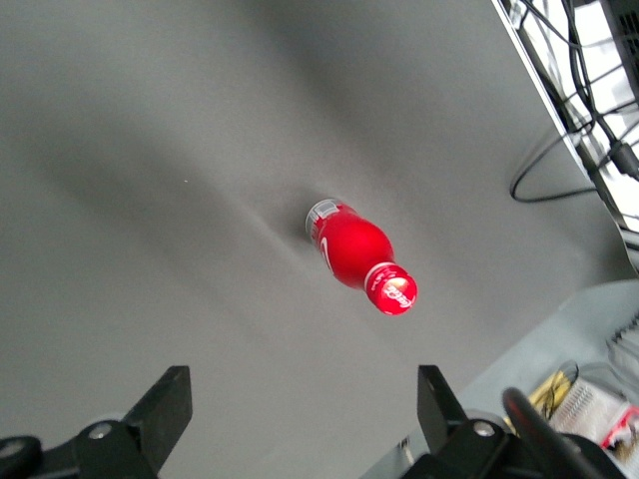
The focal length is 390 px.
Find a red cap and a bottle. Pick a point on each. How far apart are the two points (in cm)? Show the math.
Red cap: pixel (389, 284), depth ≈ 22.1 cm
Bottle: pixel (355, 248), depth ≈ 26.2 cm
Gap across the image ≈ 2.5 cm
Depth gap = 26.2 - 22.1 = 4.1 cm
Total distance = sqrt(gap across the image^2 + depth gap^2) = sqrt(2.5^2 + 4.1^2) = 4.8 cm
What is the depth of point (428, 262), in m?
0.429
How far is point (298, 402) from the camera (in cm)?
44.0
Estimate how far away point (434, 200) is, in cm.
41.0
